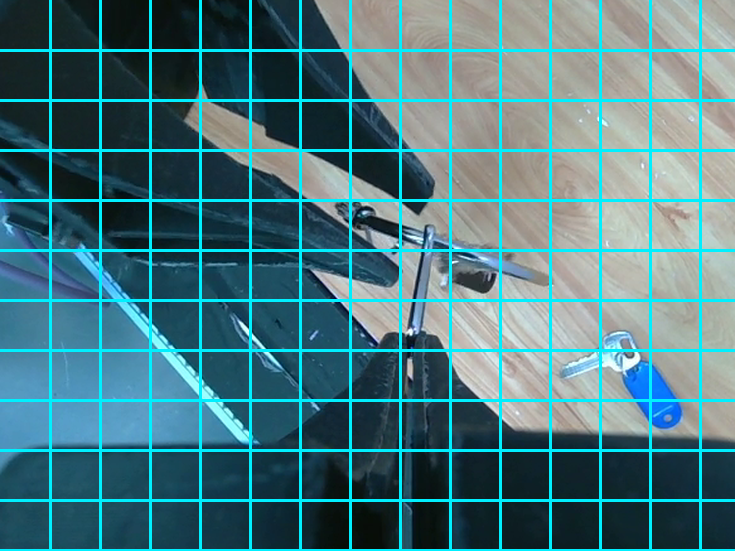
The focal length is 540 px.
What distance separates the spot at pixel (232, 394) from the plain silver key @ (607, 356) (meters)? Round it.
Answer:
A straight line from the spot at pixel (232, 394) to the plain silver key @ (607, 356) would be 0.27 metres long.
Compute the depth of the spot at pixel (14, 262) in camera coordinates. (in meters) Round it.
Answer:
The camera sees the spot at pixel (14, 262) at a depth of 0.45 metres.
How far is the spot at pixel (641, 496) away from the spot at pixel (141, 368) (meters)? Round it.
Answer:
The actual distance between the spot at pixel (641, 496) and the spot at pixel (141, 368) is close to 0.45 metres.
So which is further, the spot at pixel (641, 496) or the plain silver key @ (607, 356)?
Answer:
Looking at the spot at pixel (641, 496) and the plain silver key @ (607, 356), the one further back is the plain silver key @ (607, 356).
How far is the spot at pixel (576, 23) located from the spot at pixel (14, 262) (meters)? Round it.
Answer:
The Euclidean distance from the spot at pixel (576, 23) to the spot at pixel (14, 262) measures 0.46 metres.
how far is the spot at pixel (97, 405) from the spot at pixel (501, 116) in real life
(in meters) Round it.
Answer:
The 3D distance between the spot at pixel (501, 116) and the spot at pixel (97, 405) comes to 0.38 metres.
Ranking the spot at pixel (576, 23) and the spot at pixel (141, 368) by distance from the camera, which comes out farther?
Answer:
Of the pair the spot at pixel (576, 23) and the spot at pixel (141, 368), the one farther out is the spot at pixel (141, 368).
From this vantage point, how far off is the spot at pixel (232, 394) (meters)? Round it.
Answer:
Relative to the camera, the spot at pixel (232, 394) sits at a depth of 0.41 metres.
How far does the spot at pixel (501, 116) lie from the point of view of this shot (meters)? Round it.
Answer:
In this image, the depth of the spot at pixel (501, 116) is roughly 0.35 metres.
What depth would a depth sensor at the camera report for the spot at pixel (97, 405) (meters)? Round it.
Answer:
The camera sees the spot at pixel (97, 405) at a depth of 0.45 metres.
